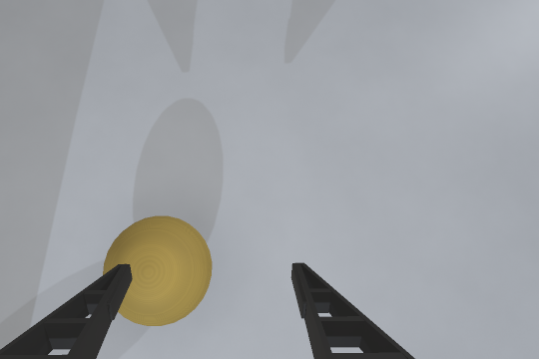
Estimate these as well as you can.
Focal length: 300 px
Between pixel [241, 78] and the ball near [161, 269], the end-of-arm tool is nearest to the ball near [161, 269].
